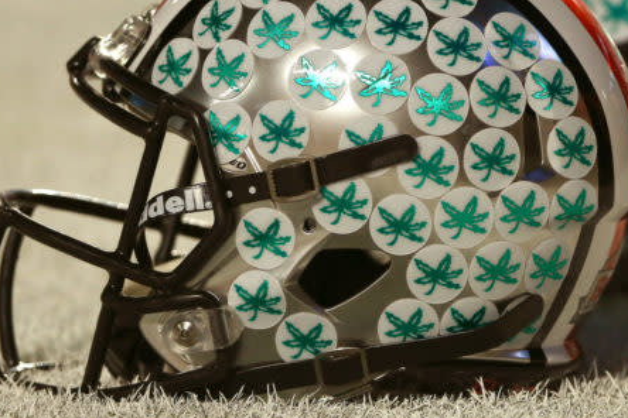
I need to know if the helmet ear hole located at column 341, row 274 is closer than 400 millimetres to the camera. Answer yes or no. no
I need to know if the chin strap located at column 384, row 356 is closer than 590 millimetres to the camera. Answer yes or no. no
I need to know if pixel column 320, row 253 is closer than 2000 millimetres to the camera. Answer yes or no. yes
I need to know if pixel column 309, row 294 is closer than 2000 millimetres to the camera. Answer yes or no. yes
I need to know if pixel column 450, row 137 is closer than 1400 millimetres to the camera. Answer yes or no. yes
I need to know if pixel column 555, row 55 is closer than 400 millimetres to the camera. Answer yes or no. no
